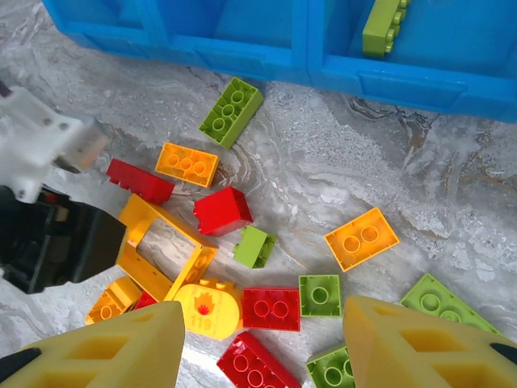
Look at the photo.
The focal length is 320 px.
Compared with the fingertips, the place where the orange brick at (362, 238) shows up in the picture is higher.
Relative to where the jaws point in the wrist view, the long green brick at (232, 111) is 13 mm up.
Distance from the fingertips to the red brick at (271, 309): 171 mm.
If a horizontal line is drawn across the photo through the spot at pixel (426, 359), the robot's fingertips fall above it.
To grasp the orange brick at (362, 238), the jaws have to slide right.
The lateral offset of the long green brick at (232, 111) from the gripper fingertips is 27 mm left.
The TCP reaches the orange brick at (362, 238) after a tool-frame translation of 79 mm right, 64 mm down and 137 mm forward.
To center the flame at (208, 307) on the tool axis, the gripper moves 43 mm left and 125 mm down.
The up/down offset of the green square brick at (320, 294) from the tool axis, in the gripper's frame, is 106 mm down.
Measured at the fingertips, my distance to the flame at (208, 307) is 184 mm.
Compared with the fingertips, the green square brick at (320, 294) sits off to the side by 47 mm right.
